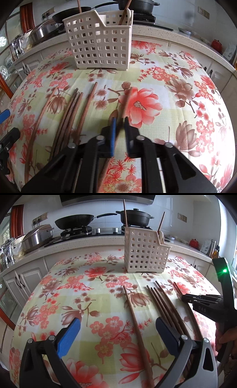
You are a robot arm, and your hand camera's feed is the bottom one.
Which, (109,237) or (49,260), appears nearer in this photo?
(109,237)

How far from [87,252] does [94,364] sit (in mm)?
444

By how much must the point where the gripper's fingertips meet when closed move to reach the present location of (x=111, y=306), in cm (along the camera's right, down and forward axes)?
(-1.5, -0.5, 6.2)

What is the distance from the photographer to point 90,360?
10.8cm

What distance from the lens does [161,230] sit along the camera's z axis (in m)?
0.821

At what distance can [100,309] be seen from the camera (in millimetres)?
185

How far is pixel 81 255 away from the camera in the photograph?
1.326 ft

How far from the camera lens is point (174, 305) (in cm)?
19.4

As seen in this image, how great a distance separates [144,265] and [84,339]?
0.875 ft

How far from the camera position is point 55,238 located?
0.656 m

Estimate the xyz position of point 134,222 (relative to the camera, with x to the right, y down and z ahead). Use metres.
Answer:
(0.116, -0.490, 0.487)

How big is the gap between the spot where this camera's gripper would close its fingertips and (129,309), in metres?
0.062

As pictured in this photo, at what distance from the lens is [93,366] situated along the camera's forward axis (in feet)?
0.335

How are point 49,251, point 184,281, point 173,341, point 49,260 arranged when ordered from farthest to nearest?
point 49,260 → point 49,251 → point 184,281 → point 173,341

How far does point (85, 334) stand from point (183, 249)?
62.9 centimetres

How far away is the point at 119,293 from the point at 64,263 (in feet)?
1.099

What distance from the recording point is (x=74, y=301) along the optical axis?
0.200 metres

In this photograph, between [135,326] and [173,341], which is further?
[135,326]

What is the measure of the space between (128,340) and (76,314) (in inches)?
4.60

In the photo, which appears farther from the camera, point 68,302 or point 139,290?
point 139,290

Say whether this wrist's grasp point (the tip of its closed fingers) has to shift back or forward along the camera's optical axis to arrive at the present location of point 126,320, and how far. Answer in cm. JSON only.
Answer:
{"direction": "forward", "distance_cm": 3.8}

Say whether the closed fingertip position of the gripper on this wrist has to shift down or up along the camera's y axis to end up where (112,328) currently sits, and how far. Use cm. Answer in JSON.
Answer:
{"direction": "down", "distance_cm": 2.8}

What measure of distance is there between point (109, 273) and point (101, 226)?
0.798 m

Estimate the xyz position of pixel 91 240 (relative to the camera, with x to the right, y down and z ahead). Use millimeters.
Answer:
(-120, -238, 359)

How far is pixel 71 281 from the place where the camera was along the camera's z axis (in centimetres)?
26.0

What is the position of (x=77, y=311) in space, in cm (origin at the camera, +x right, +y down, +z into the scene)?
(-8.8, 4.0, 17.9)

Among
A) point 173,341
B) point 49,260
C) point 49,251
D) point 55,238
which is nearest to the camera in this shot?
point 173,341
